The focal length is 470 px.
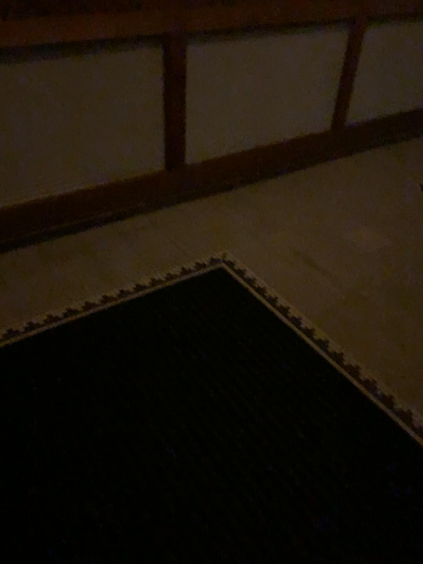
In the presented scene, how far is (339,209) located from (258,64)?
93cm

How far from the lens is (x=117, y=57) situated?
212cm

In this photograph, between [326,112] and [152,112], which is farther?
[326,112]

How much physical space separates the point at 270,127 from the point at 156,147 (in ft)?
2.68

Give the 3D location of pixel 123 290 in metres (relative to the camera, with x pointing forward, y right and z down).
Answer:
(2.04, -0.38, 0.06)

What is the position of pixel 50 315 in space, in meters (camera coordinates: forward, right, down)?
(1.90, -0.65, 0.16)

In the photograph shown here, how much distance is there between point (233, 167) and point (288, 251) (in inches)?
31.3

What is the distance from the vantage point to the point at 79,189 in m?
2.36

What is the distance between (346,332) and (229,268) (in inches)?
24.1

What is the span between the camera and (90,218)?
245 centimetres

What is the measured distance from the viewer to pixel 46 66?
198 centimetres

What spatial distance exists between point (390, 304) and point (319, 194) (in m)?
1.02

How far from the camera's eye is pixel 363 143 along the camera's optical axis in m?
3.40

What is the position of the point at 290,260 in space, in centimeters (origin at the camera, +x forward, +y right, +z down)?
(228, 39, -8)

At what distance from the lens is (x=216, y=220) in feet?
8.40

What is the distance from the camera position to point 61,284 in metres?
2.06

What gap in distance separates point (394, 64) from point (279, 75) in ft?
3.58

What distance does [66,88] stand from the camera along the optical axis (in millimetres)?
2070

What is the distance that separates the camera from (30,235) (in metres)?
2.32
